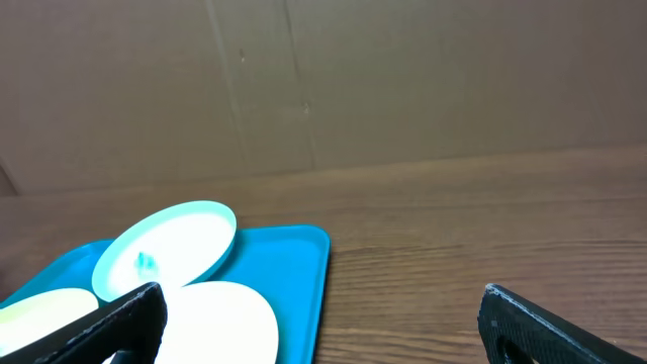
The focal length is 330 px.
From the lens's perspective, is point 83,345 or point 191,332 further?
point 191,332

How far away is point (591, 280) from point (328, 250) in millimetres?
258

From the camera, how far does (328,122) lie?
601 millimetres

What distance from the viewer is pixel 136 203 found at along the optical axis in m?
0.661

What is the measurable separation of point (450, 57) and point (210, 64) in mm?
414

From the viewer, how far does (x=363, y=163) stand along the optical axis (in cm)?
62.2

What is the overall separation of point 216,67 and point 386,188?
37.5 cm

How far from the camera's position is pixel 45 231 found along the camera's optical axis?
62.2 cm

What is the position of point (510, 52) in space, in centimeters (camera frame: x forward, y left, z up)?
(49.3, -28.7, 19.5)

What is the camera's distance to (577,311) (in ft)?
0.902

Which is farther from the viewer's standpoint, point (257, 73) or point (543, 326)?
point (257, 73)

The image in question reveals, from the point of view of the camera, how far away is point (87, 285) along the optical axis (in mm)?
434

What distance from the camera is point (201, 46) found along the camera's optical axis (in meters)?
0.586

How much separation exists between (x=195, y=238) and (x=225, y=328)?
0.604 ft

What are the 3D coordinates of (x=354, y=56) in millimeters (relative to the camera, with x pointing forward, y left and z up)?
(542, -56, 206)

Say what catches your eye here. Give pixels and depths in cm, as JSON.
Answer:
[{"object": "cardboard wall", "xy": [404, 81], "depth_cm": 54.3}]

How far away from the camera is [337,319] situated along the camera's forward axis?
0.315 m

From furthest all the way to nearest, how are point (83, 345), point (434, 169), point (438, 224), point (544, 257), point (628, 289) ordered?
point (434, 169) → point (438, 224) → point (544, 257) → point (628, 289) → point (83, 345)
